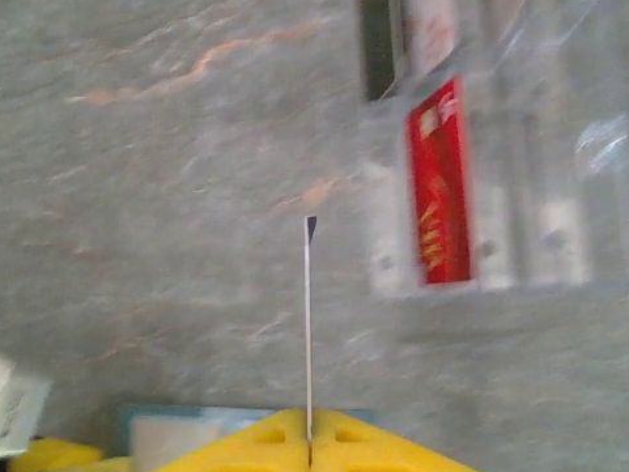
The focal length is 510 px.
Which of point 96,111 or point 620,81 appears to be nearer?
point 620,81

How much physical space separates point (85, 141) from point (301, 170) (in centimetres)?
15.1

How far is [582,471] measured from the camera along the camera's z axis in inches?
9.69

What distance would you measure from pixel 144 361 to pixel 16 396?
0.317 feet

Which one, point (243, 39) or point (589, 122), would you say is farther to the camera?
point (243, 39)

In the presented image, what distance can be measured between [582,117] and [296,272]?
0.173 metres

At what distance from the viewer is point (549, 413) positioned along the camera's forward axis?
0.253 meters

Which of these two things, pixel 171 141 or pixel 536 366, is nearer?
pixel 536 366

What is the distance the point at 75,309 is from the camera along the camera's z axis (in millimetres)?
326

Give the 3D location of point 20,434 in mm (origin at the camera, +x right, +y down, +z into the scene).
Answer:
(-130, 88, 222)

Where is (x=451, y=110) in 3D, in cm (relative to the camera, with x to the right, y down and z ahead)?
(5.7, -5.2, 21.3)

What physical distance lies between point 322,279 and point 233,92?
128 millimetres

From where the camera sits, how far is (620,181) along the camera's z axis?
256 millimetres

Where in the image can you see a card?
[309, 326]

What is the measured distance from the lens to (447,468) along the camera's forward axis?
6.9 centimetres

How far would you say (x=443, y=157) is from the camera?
0.723 ft

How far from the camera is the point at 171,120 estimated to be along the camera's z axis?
0.323 m

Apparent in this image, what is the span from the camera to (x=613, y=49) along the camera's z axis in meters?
0.264
